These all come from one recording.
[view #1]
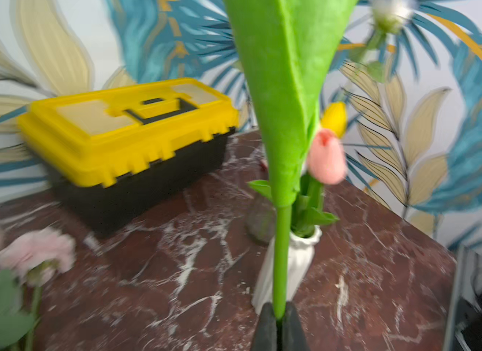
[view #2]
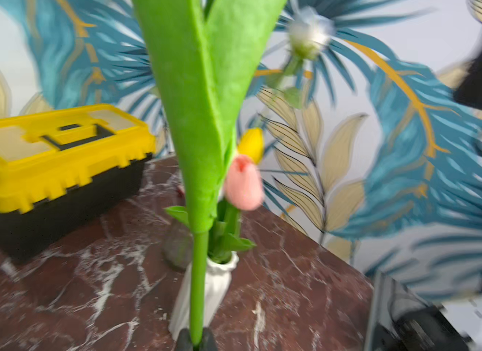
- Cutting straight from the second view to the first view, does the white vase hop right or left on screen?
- right
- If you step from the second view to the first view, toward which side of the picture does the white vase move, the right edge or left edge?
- right edge
